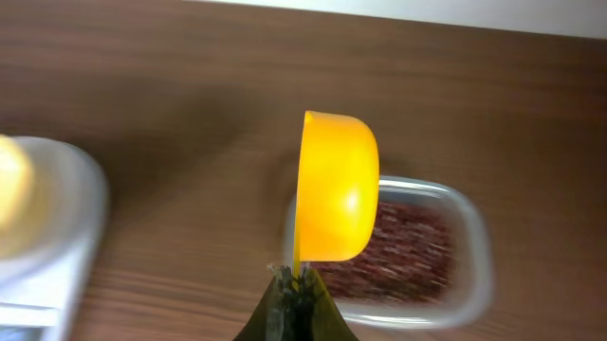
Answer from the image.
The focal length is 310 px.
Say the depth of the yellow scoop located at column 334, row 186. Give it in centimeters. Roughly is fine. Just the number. 10
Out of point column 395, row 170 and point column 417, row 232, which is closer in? point column 417, row 232
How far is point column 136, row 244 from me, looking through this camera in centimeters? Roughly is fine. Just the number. 32
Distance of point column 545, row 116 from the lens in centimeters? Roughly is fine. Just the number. 40
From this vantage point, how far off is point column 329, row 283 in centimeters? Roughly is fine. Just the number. 27
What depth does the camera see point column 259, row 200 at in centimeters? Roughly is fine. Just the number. 34
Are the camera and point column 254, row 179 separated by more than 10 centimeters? Yes.
